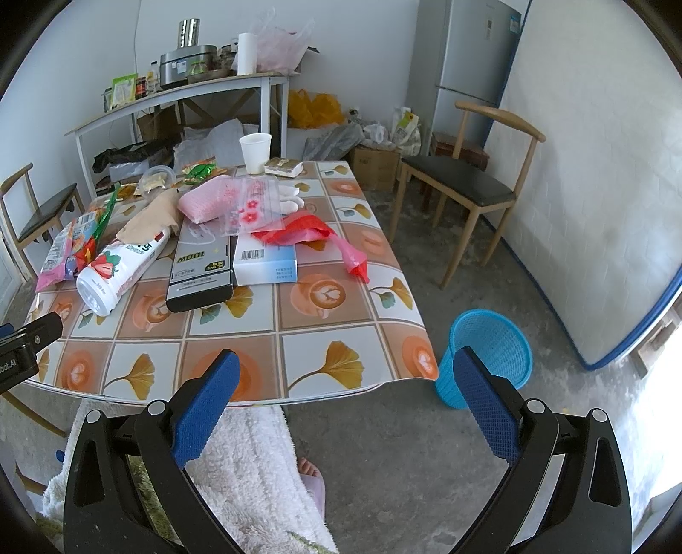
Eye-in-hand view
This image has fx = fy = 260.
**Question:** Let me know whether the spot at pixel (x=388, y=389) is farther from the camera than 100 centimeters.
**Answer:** No

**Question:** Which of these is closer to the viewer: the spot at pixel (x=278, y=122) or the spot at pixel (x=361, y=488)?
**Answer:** The spot at pixel (x=361, y=488)

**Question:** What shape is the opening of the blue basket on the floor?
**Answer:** The opening of the blue basket is round.

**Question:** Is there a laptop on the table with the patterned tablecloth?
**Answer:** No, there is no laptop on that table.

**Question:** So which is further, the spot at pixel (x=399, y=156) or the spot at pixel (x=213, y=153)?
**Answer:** The spot at pixel (x=399, y=156)

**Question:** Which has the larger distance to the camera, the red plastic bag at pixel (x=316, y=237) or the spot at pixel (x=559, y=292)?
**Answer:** The spot at pixel (x=559, y=292)

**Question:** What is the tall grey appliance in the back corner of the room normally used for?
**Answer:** It looks like a refrigerator, which is used for keeping food cold.

